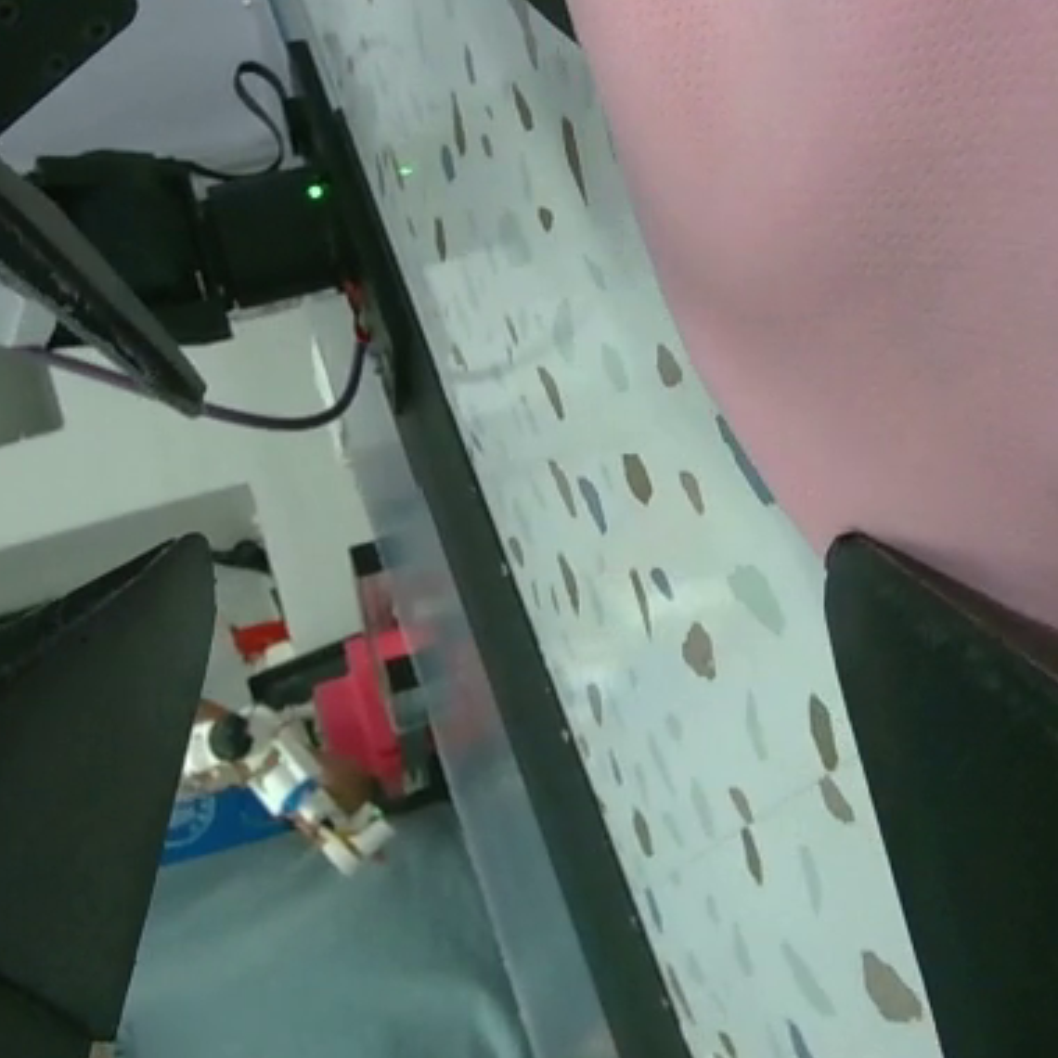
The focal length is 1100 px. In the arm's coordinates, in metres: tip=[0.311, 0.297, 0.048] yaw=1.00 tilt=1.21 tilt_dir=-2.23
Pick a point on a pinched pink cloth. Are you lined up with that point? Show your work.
Pinched pink cloth: at (998, 45)
Spot straight below the gripper: (770, 482)
Gap right in the image ≈ 0.018 m
Gap up in the image ≈ 0.076 m
Image right, in the arm's axes = (cos(yaw), sin(yaw)) = (cos(1.00), sin(1.00)) = (0.540, 0.841)
Image up, in the arm's axes = (-sin(yaw), cos(yaw)) = (-0.841, 0.540)
Move = gap right × image right + gap up × image up = 0.018 × (0.540, 0.841) + 0.076 × (-0.841, 0.540) = (-0.054, 0.056) m
Target = tip + move = (0.311, 0.297) + (-0.054, 0.056) = (0.257, 0.353) m
Length of the move = √((-0.054)² + 0.056²) = 0.078 m
Lined up (within 0.02 m)? 0.078 ≥ 0.02, so no
